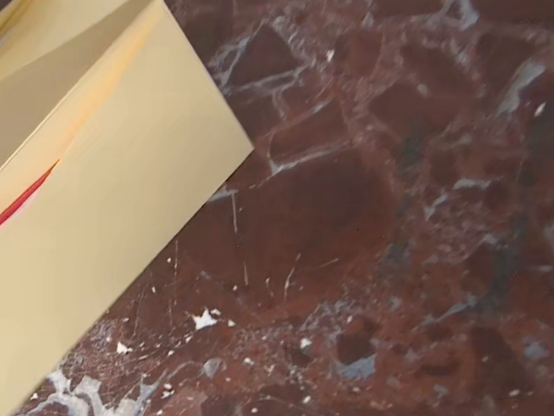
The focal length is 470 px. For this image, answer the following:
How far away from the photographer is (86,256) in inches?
9.21

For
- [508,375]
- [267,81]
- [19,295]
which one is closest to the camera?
[19,295]

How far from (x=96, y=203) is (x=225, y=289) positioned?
8.8cm

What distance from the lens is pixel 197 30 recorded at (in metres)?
0.32

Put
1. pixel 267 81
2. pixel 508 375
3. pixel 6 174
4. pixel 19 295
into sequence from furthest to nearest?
1. pixel 267 81
2. pixel 508 375
3. pixel 19 295
4. pixel 6 174

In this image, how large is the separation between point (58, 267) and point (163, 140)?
0.08 meters

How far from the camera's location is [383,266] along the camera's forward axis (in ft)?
0.90

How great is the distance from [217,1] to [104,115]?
0.532 feet

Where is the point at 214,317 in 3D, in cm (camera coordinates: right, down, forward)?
(-3.5, 5.7, 26.7)

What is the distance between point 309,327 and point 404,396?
0.156ft

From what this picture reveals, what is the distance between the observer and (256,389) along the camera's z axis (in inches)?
10.11

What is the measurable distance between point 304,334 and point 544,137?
0.15 meters

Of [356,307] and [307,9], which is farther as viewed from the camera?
[307,9]

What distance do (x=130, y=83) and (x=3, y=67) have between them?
7.45 inches

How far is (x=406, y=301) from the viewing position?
0.27 meters

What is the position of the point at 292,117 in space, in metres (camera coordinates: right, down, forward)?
(0.007, -0.051, 0.299)

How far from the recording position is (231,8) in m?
0.32

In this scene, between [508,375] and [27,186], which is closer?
[27,186]

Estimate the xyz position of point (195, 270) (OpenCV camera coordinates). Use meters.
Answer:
(-0.047, 0.034, 0.275)

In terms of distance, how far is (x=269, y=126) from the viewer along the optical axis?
0.30 m

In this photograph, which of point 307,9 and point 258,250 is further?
point 307,9

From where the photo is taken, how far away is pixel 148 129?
22.4cm

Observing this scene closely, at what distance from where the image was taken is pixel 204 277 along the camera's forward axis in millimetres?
274
